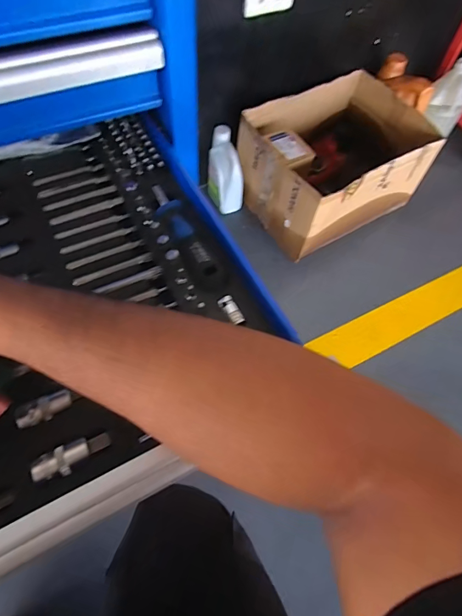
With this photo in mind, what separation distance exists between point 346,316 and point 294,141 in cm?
48.4

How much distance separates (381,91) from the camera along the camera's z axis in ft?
3.634

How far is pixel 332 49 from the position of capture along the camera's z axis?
55.52 inches

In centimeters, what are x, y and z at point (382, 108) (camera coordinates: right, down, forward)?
(44.6, -58.6, 112.3)

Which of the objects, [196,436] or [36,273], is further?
[36,273]

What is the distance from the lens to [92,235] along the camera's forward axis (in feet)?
1.210

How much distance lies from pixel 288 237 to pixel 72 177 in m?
0.731

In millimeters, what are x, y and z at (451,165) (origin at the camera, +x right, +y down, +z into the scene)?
(762, -491, 1314)

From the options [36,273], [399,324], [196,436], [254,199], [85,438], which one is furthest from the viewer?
[254,199]

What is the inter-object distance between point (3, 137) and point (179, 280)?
0.734ft

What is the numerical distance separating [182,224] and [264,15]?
0.799 metres

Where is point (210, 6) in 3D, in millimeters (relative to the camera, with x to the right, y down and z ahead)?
(-42, -642, 816)

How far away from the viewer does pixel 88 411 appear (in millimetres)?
284

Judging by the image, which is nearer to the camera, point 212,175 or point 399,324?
point 399,324

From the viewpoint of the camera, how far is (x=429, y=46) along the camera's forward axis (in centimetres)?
127.7

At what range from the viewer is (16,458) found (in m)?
0.267

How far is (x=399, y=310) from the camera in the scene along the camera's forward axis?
39.70 inches

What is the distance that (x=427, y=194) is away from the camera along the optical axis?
1.251m

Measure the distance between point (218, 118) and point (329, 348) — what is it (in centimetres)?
69.0

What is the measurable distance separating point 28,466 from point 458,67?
1505 millimetres

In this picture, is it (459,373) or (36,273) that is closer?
(36,273)

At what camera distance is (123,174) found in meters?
0.396

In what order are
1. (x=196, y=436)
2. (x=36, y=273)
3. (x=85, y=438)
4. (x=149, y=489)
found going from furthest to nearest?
(x=36, y=273)
(x=85, y=438)
(x=149, y=489)
(x=196, y=436)
